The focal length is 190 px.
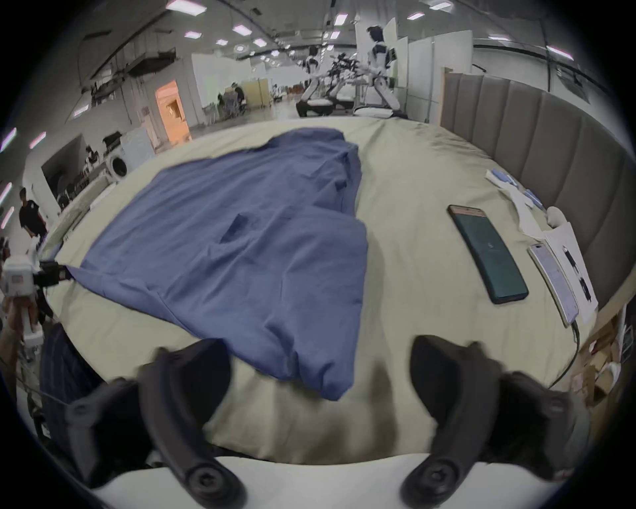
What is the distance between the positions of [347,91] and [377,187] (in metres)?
5.503

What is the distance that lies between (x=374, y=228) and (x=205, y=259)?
0.199 m

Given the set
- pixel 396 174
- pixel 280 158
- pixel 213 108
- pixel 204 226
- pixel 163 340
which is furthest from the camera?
pixel 213 108

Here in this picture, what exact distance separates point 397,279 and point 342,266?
0.230 feet

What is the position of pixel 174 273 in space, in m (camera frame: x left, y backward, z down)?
(0.174, -0.184, 0.022)

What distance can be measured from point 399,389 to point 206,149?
0.867 m

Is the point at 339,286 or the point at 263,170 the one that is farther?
the point at 263,170

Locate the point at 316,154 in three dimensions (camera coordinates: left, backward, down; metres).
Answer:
(0.003, -0.366, -0.214)

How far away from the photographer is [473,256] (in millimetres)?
182

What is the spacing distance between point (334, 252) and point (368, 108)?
265.4 centimetres

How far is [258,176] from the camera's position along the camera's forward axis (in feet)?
1.031

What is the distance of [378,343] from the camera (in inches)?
5.32

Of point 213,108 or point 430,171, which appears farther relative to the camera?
point 213,108

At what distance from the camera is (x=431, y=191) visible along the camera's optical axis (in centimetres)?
27.5

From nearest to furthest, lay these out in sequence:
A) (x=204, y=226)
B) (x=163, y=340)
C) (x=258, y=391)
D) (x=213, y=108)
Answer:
1. (x=258, y=391)
2. (x=163, y=340)
3. (x=204, y=226)
4. (x=213, y=108)

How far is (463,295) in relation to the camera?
153 millimetres

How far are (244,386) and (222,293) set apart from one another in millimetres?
86

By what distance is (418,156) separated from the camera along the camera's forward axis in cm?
38.8

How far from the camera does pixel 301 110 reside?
3.003 metres

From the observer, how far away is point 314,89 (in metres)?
2.741

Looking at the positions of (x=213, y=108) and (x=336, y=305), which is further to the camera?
(x=213, y=108)

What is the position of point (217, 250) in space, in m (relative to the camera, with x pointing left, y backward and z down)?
(0.113, -0.194, -0.005)

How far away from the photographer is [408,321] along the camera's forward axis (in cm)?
14.4
